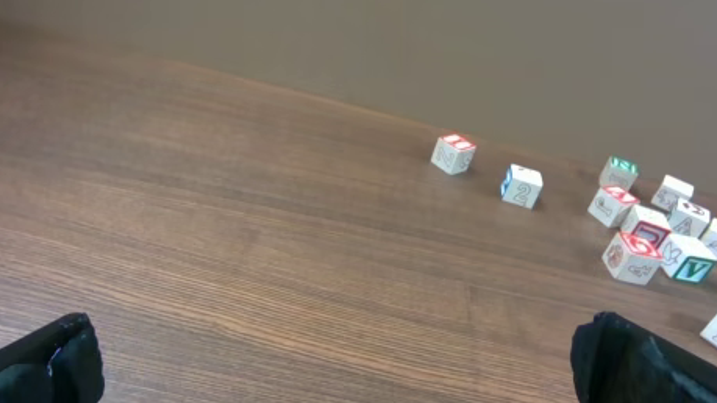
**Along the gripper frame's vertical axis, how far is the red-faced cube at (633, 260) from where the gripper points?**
Down by 18.7 cm

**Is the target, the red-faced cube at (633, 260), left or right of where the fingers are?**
Right

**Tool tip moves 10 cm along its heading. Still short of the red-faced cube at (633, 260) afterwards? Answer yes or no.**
Yes

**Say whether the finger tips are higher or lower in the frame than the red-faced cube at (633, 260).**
Lower

